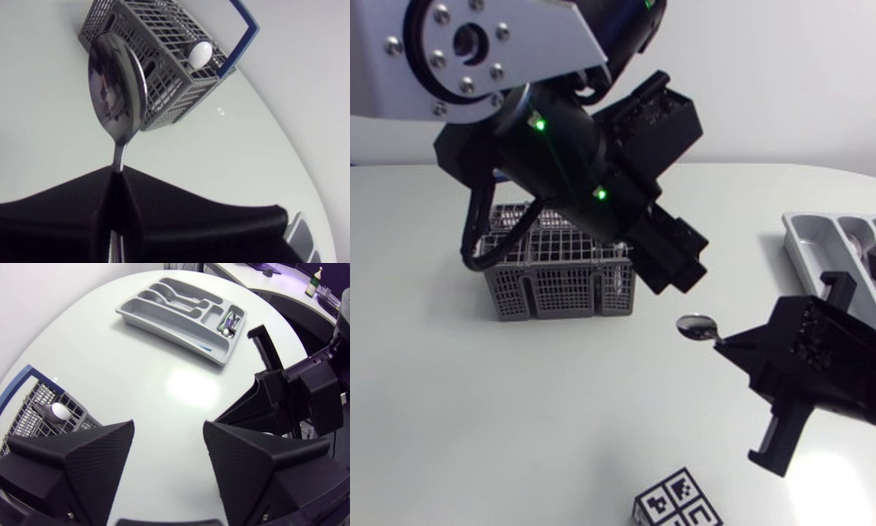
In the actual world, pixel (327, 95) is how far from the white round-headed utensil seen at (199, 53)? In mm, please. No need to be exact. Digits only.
527

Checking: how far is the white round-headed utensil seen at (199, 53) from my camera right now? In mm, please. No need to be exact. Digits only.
287

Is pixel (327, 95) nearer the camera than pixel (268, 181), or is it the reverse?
pixel (268, 181)

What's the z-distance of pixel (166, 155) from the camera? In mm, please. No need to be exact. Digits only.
359

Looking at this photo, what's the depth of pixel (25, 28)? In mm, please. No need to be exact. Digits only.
314

